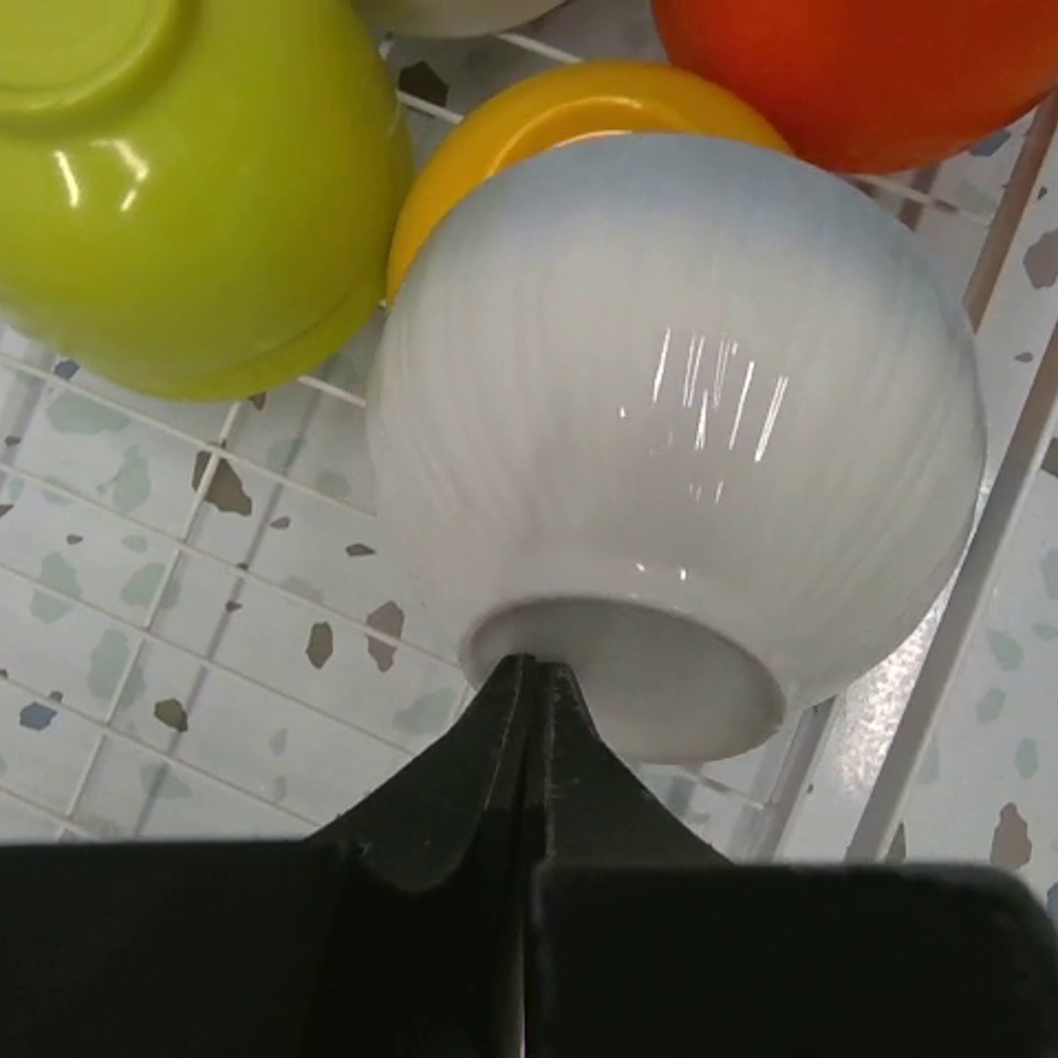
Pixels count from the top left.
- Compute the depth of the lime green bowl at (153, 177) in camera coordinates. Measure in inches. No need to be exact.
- The camera depth at the lime green bowl at (153, 177) is 6 inches.
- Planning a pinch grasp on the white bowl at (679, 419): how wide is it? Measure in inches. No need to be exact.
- Edge to edge, the white bowl at (679, 419) spans 4 inches.
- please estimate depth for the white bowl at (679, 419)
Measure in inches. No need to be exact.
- The distance between the lens and the white bowl at (679, 419) is 4 inches.
